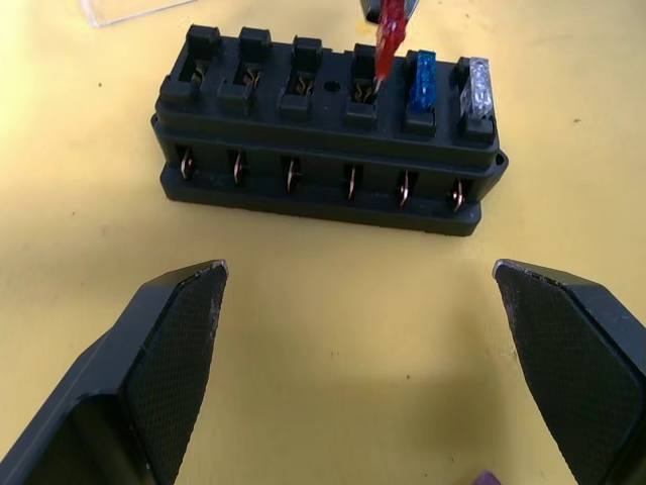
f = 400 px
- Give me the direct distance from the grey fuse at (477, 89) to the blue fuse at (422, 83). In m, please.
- 0.015 m.
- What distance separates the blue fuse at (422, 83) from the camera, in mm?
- 105 mm.
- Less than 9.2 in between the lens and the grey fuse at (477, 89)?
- Yep.
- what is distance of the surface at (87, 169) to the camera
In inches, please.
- 5.0 in.
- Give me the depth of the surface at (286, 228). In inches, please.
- 4.7 in.
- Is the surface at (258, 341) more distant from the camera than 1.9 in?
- Yep.
